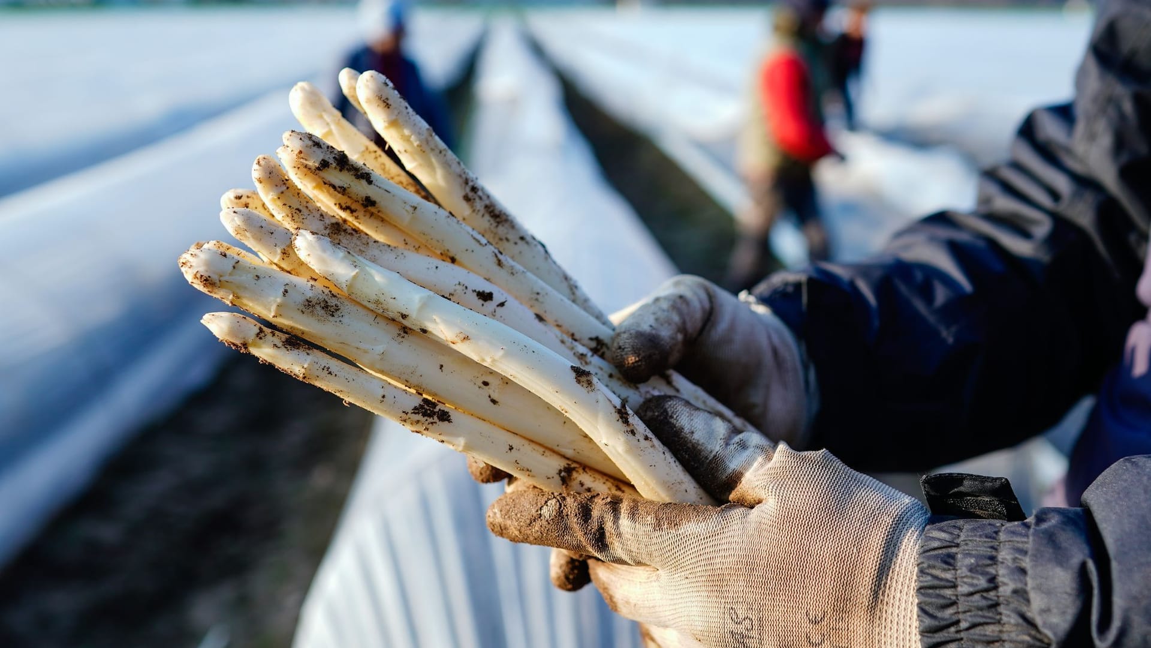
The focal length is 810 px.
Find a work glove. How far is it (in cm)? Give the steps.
Location: (744, 545)
Opposite edges: (495, 504), (913, 570)
Apparent size = sqrt((913 - 495)^2 + (570 - 504)^2) = 423 px
Physical size ≈ 16.2 cm
Distance from the camera = focal length * physical size / apparent size = 810 * 16.2 / 423 = 31.0 cm
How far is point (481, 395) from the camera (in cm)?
33.7
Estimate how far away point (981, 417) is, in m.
0.42
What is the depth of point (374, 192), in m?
0.33
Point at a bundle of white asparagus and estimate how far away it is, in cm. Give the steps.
Location: (428, 305)
Opposite edges: (253, 171), (709, 498)
Apparent size = sqrt((709 - 253)^2 + (498 - 171)^2) = 561 px
Physical size ≈ 22.9 cm
Distance from the camera = focal length * physical size / apparent size = 810 * 22.9 / 561 = 33.1 cm
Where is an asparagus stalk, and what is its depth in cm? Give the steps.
Location: (383, 348)
Opposite edges: (187, 251), (621, 473)
Apparent size = sqrt((621 - 187)^2 + (473 - 251)^2) = 487 px
Physical size ≈ 19.2 cm
Distance from the camera = focal length * physical size / apparent size = 810 * 19.2 / 487 = 31.9 cm
